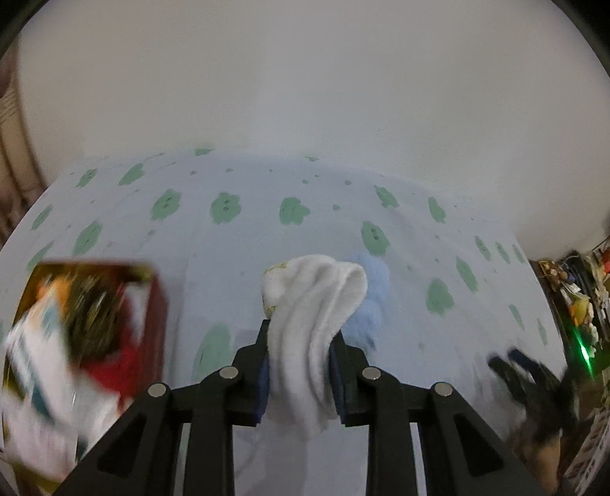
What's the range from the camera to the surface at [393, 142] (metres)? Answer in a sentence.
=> The estimated depth of the surface at [393, 142] from the camera is 0.412 metres.
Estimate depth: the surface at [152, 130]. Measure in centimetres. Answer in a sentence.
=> Looking through the camera, the surface at [152, 130] is about 36.9 centimetres away.
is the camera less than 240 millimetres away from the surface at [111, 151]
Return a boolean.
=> false
